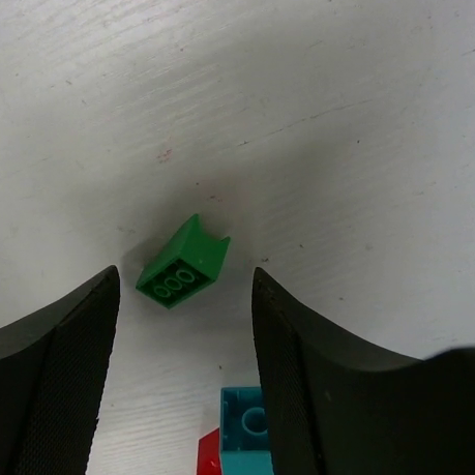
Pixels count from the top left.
Input: how far is the hand from the green lego at the finger tips
Use millimetres. Reply in plain English.
Output: The distance from the fingertips to the green lego is 17 mm.
